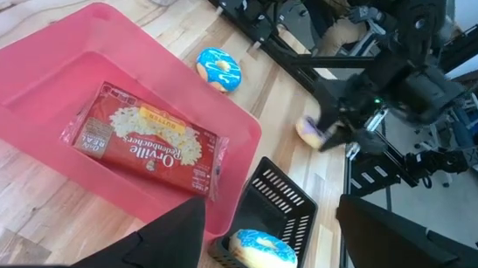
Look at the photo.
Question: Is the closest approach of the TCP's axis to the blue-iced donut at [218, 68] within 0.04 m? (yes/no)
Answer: No

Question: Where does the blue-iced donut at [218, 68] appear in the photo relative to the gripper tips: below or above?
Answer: Above

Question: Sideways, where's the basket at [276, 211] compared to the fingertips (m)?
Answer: Right 0.030 m

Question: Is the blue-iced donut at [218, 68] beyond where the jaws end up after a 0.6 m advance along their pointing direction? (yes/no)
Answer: No

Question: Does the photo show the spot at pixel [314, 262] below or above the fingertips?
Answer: Below

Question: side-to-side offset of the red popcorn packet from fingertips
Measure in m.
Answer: Left 0.152 m

